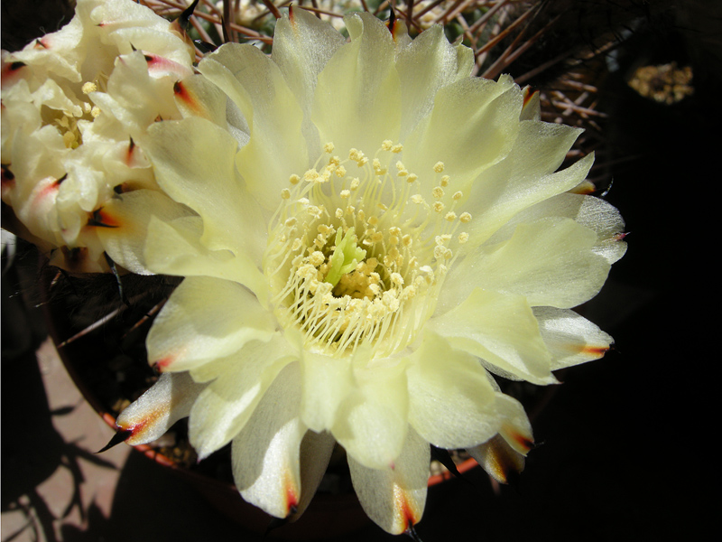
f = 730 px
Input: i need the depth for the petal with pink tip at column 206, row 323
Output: 7.2 centimetres
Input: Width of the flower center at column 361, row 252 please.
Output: 2.4 centimetres
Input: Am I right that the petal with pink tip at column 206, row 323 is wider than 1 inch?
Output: no
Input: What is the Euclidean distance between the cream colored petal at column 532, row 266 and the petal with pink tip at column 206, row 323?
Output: 3.6 centimetres
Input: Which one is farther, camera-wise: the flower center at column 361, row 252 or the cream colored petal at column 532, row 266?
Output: the flower center
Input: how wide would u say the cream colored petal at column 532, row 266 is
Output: 0.9 centimetres
